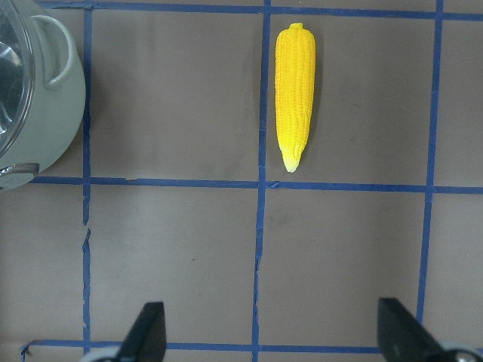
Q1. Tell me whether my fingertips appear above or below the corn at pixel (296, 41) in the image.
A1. Below.

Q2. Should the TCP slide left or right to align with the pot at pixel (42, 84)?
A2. Left.

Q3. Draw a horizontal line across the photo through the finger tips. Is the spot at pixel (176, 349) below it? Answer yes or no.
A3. Yes.

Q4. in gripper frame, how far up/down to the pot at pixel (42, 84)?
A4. 0.136 m up.

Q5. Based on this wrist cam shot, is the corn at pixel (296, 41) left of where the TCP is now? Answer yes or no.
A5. No.

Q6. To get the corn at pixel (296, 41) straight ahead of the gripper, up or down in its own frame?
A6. Up.

